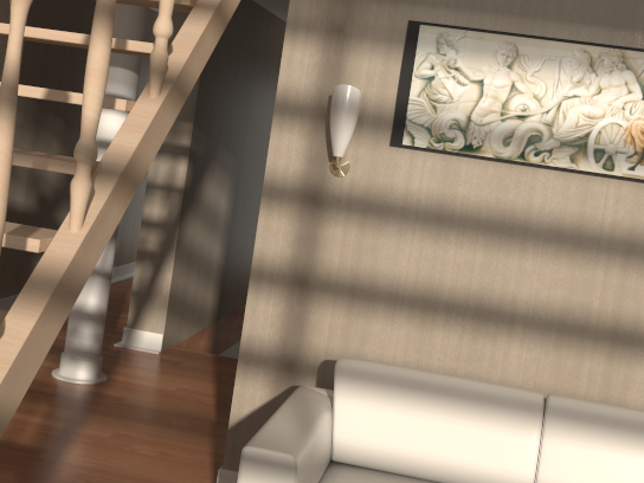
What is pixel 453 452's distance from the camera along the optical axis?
3.62 m

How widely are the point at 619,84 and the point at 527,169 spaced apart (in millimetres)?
462

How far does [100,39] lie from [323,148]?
1.84 metres

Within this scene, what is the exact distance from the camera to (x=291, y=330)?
4.20 meters

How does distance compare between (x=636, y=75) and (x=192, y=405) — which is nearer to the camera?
(x=636, y=75)

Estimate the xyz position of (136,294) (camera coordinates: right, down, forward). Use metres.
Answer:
(-1.18, 0.33, 6.68)

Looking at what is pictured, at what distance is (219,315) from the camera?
804 cm

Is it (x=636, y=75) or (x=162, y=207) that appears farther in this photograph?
(x=162, y=207)

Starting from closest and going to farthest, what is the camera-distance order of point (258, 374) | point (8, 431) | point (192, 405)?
point (258, 374) < point (8, 431) < point (192, 405)

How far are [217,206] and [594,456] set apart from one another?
4327 millimetres

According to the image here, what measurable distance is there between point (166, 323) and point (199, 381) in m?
0.70

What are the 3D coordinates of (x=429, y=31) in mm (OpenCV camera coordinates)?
(412, -809, 4008)

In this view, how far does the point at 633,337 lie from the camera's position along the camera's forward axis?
398 centimetres

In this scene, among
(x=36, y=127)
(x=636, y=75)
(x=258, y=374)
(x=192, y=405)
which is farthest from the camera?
(x=36, y=127)

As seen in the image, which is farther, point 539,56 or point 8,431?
point 8,431

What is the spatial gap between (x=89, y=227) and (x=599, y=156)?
2203 mm

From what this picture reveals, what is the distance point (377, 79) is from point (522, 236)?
820 mm

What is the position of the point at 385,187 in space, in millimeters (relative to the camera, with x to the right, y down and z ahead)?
(246, -211, 4092)

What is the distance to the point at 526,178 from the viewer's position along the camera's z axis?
13.1 feet

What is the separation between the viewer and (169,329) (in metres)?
6.79

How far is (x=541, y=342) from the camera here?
4.04 metres

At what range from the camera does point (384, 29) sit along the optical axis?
4046 millimetres

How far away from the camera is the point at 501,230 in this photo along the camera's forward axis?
4.03 metres
